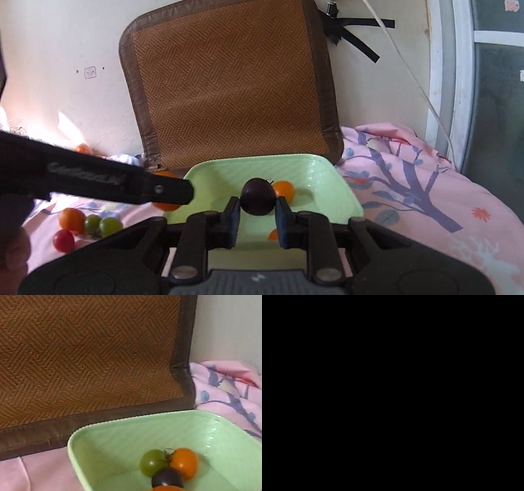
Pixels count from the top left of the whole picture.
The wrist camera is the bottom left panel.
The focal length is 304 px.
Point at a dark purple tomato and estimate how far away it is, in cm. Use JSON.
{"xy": [167, 477], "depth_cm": 25.9}
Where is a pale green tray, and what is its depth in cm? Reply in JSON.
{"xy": [108, 436], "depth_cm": 26.4}
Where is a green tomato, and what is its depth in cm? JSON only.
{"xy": [153, 461], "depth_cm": 27.2}
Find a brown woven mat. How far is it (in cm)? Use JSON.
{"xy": [55, 302], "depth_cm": 29.5}
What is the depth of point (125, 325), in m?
0.36
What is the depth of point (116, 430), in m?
0.27
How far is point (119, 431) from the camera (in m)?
0.27
